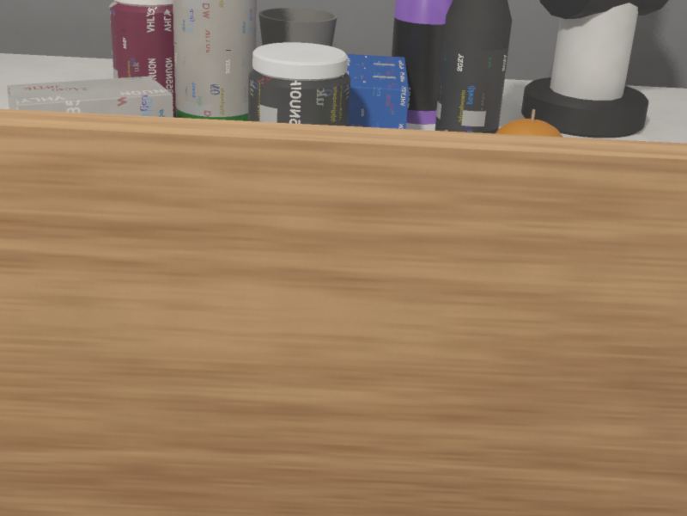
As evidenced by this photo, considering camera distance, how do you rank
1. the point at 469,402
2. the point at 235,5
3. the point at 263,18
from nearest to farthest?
the point at 469,402 → the point at 235,5 → the point at 263,18

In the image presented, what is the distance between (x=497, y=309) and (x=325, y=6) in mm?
1045

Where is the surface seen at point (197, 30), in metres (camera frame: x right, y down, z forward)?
(-0.130, -0.202, 0.813)

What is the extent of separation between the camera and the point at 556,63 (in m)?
1.012

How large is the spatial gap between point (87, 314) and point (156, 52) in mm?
579

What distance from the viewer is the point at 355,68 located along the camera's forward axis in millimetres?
912

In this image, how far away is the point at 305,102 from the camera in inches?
28.60

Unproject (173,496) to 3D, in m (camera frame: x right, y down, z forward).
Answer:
(-0.071, 0.100, 0.382)

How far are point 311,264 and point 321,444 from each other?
8.0 cm

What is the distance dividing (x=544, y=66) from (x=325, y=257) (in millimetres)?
1095

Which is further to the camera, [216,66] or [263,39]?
[263,39]

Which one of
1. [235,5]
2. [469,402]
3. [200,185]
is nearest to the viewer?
[200,185]

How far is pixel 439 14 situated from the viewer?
95.2 centimetres

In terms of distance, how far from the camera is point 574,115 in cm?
97.7

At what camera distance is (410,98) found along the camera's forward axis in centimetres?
98.9

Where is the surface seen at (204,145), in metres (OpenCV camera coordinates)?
(-0.048, -0.039, 0.318)

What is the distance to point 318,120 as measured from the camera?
2.414 ft

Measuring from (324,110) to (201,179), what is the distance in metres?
0.423

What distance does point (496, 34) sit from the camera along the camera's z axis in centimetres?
81.0

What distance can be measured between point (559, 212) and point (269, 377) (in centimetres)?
12.7

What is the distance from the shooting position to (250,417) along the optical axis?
0.365 metres

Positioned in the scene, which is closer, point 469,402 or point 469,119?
point 469,402

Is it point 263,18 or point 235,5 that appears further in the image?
point 263,18
